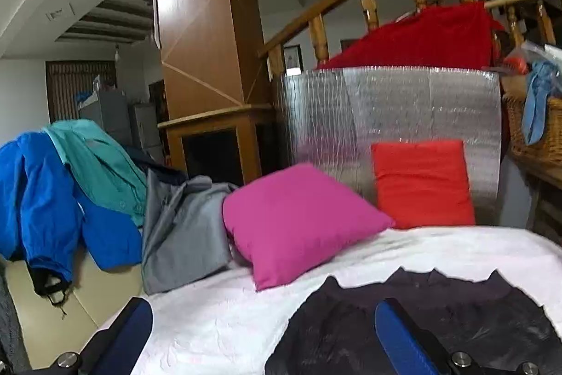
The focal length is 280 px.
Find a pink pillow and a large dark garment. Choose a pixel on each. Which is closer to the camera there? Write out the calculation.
Pink pillow: pixel (288, 222), depth: about 69.4 cm
Large dark garment: pixel (329, 360), depth: about 35.2 cm
Depths: 35.2 < 69.4
Closer: large dark garment
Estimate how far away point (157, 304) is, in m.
0.65
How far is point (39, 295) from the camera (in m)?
0.44
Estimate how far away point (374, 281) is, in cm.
58.9
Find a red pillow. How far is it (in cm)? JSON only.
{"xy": [421, 180], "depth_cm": 92.6}
